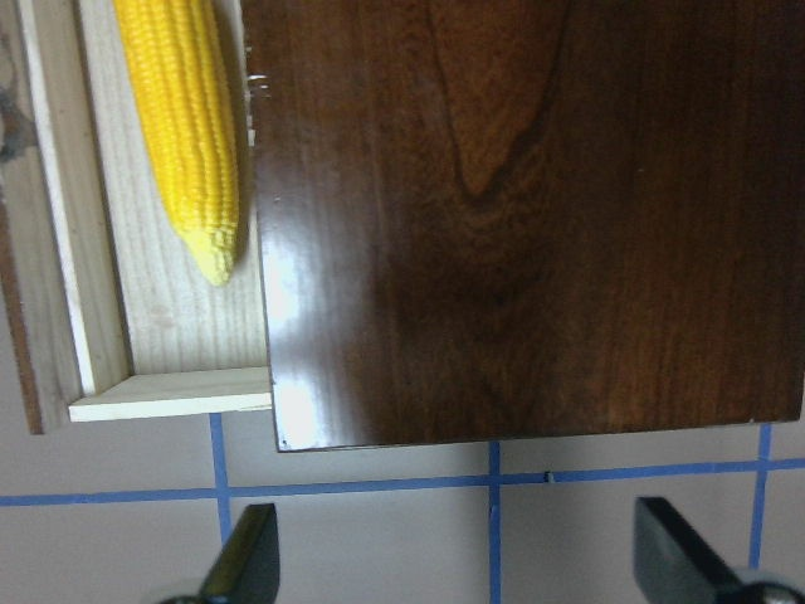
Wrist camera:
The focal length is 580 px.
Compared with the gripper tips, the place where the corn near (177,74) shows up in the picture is higher.
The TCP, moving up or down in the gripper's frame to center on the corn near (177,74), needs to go 15.9 cm up.
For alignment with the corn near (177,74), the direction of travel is left.
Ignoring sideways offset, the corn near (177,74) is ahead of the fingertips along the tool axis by 15.8 cm.
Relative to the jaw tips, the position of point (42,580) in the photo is lower.
